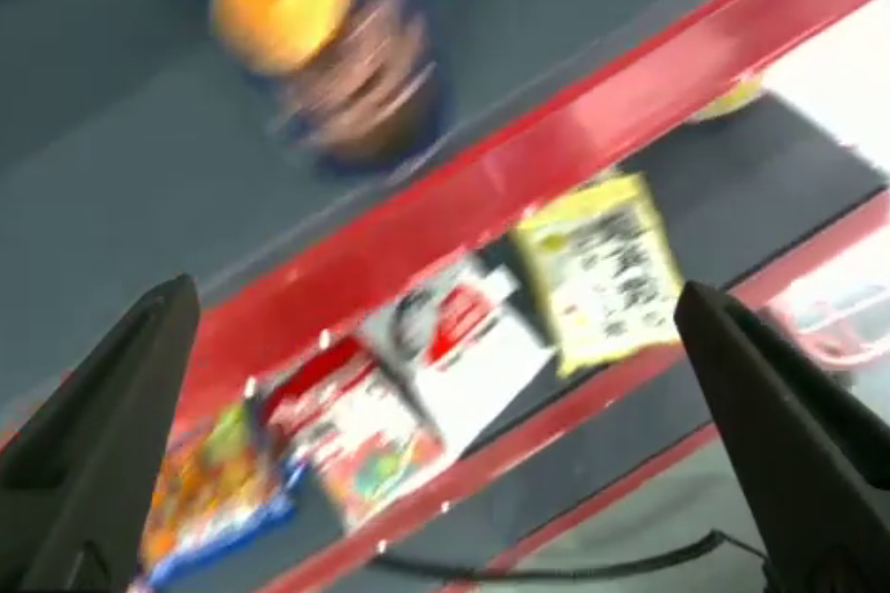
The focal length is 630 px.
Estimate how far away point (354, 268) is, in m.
0.251
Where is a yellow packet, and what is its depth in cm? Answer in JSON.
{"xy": [592, 240], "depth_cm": 64.3}
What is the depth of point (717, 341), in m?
0.110
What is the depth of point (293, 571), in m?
0.618
